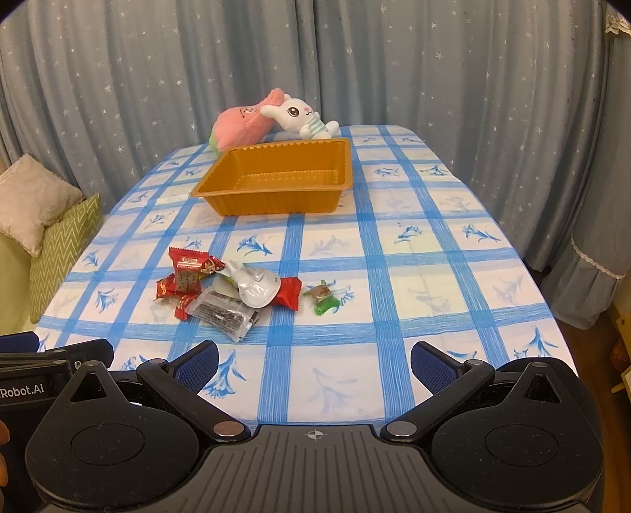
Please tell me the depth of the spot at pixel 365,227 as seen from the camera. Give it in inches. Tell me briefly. 18 inches.
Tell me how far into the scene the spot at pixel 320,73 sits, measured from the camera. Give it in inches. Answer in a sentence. Its depth is about 31 inches.
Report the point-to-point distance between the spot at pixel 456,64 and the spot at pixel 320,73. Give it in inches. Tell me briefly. Best guess: 18 inches.
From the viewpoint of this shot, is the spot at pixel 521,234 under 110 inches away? yes
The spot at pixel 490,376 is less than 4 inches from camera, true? yes
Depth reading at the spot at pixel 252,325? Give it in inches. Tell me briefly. 12 inches, roughly.
